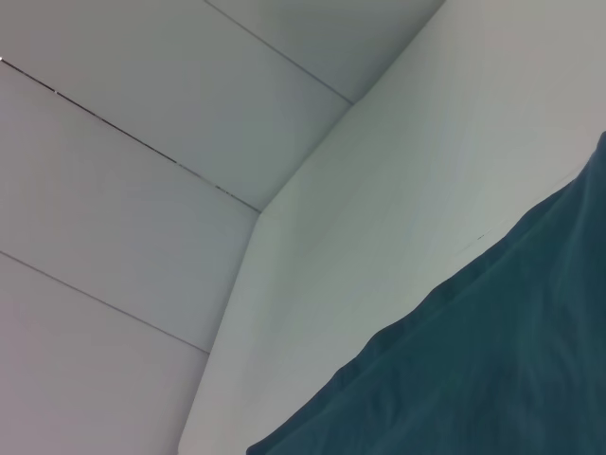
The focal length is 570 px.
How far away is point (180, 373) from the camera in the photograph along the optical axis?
3.485ft

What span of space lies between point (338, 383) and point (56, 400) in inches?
22.73

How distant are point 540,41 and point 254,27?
1.886 ft

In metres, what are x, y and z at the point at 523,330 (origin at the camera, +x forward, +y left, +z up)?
(0.378, -0.140, -0.066)

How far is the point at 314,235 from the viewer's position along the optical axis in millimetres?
904

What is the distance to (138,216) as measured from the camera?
1171 mm

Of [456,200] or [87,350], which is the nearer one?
[456,200]

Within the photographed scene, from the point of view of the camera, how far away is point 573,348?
0.332 meters

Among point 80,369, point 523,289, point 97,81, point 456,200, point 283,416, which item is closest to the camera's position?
point 523,289

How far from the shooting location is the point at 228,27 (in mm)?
1024

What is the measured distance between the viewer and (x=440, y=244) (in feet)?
1.767

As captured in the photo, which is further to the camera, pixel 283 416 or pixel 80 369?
pixel 80 369

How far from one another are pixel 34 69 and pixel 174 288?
0.507 m

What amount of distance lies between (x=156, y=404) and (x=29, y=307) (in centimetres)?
27.2

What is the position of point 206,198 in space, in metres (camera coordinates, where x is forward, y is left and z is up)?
(1.283, 0.228, 0.070)

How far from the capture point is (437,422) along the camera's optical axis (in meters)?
0.410

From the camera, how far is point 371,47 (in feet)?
3.342
